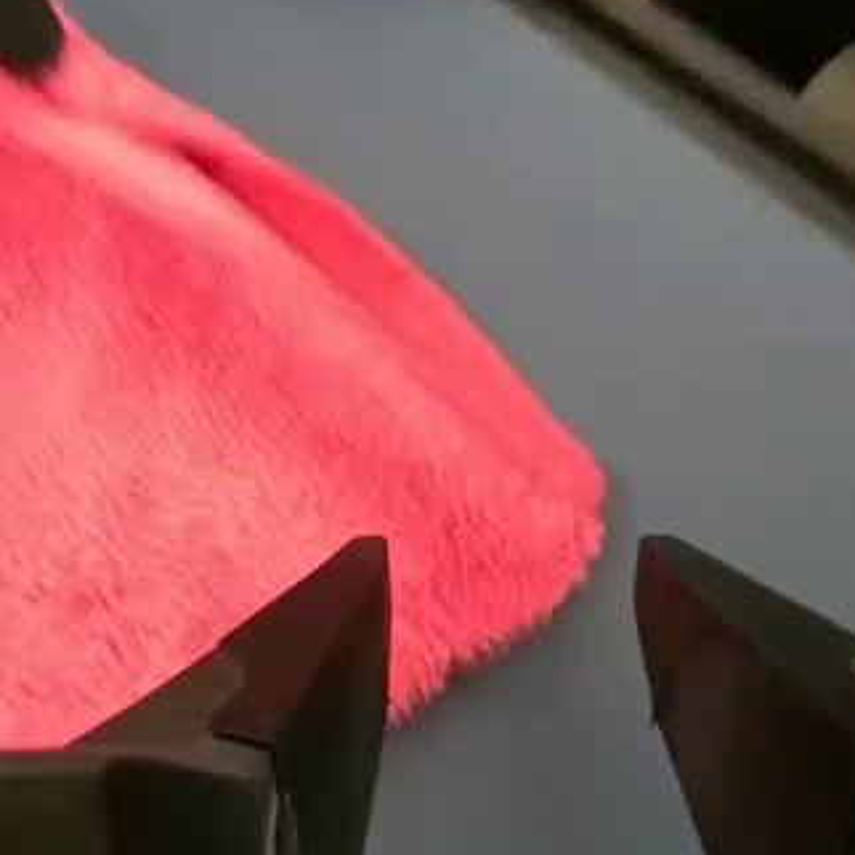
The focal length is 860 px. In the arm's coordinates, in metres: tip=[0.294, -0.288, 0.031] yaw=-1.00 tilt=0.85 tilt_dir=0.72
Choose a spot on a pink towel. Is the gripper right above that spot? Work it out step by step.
Pink towel: pixel (67, 378)
Where the gripper would land: (527, 636)
Offset right in the picture ≈ -0.087 m
Offset up in the picture ≈ 0.052 m
Picture right, in the arm's axes = (cos(yaw), sin(yaw)) = (cos(-1.00), sin(-1.00)) = (0.540, -0.841)
Picture up, in the arm's axes = (-sin(yaw), cos(yaw)) = (0.841, 0.540)
Move = offset right × picture right + offset up × picture up = -0.087 × (0.540, -0.841) + 0.052 × (0.841, 0.540) = (-0.003, 0.101) m
New position = tip + move = (0.294, -0.288) + (-0.003, 0.101) = (0.291, -0.187) m
Length of the move = √((-0.003)² + 0.101²) = 0.101 m
Lined up (within 0.02 m)? 0.101 ≥ 0.02, so no
